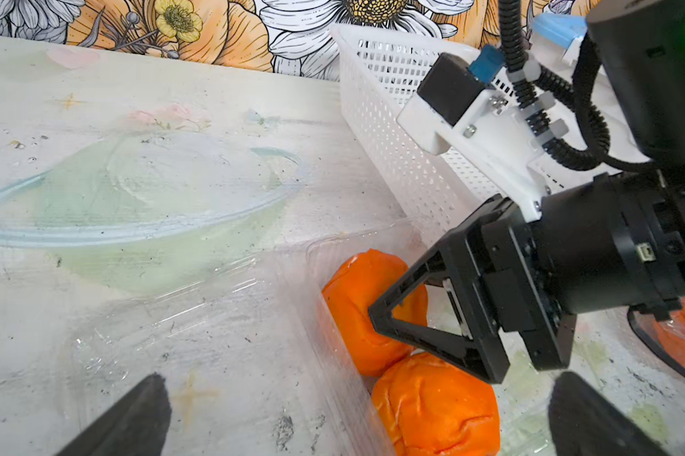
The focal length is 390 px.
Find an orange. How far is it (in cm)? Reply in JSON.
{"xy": [436, 407], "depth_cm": 20.4}
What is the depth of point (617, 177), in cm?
17.9
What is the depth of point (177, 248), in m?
0.293
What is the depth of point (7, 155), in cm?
30.9
